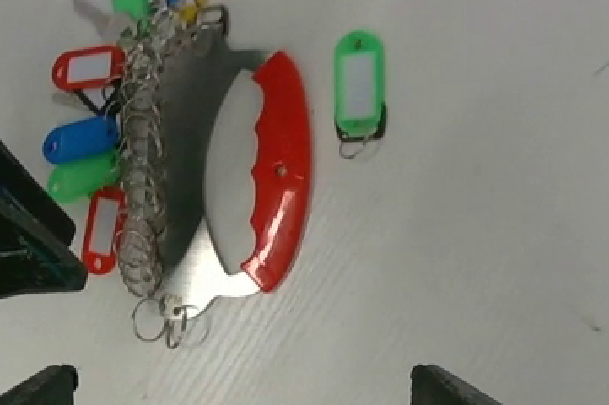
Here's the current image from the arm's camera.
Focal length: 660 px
Can you say whether moving the gripper left would take it toward the red grip @ (282, 164)?
Nope.
With the red grip @ (282, 164) as the goal, is the required motion of the blue tag @ (85, 139) to the left or to the right in the image?
Right.
Would the fingertips undershoot the red grip @ (282, 164) if the gripper advanced 10cm?
Yep.
